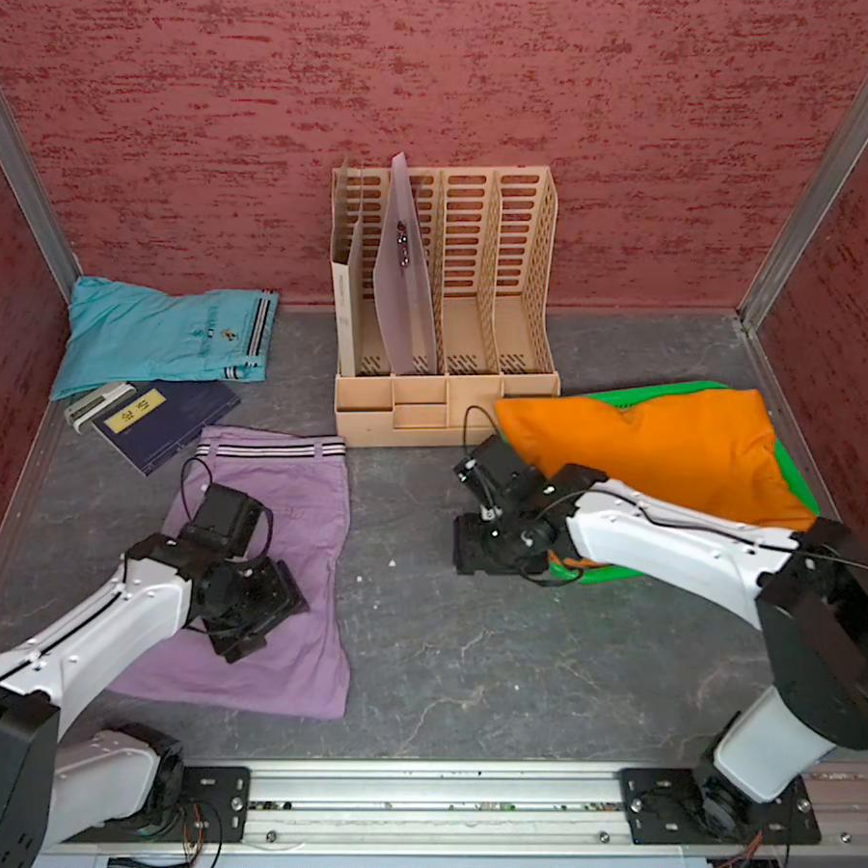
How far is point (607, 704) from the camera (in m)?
0.827
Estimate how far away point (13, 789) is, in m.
0.409
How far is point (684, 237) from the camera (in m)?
1.154
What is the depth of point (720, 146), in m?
1.022
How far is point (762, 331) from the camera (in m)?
1.260
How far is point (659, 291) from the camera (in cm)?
124.1
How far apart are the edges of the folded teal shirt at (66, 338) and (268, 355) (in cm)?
35.5
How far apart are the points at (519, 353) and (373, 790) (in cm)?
67.5
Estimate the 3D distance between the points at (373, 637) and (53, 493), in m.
0.511
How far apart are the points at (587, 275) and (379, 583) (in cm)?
64.5
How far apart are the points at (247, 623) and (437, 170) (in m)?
0.682
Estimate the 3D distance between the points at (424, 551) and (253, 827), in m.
0.375
